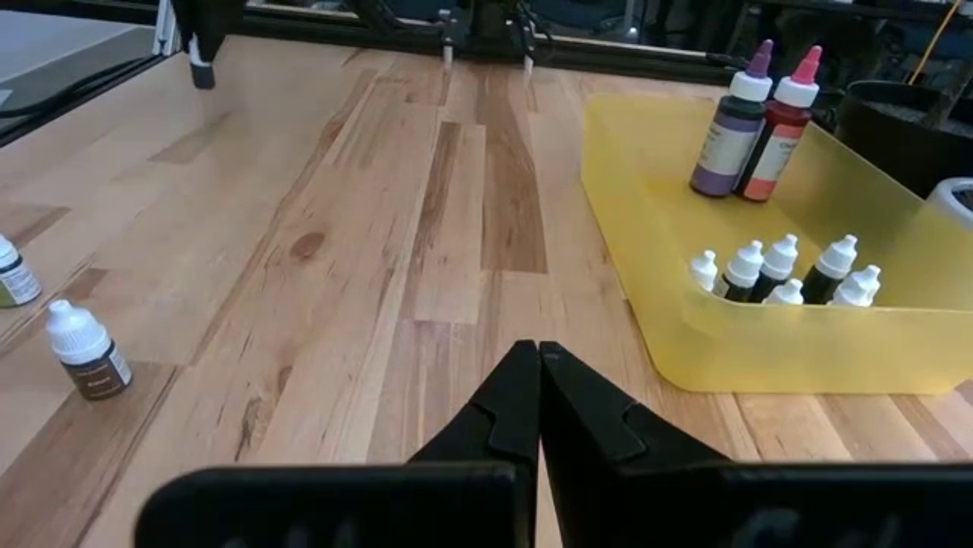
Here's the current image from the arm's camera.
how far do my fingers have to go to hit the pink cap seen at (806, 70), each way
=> right by 228mm, up by 72mm, forward by 304mm
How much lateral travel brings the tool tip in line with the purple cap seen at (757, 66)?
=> right by 188mm
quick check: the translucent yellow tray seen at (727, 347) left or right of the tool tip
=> right
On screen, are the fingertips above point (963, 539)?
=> yes
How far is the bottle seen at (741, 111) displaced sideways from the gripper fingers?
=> right by 180mm
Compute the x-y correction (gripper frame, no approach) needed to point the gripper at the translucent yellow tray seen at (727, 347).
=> right by 100mm, down by 56mm
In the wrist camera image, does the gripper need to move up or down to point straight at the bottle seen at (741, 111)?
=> up
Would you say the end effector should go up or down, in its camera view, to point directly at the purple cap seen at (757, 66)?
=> up
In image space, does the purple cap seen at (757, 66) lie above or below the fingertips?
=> above
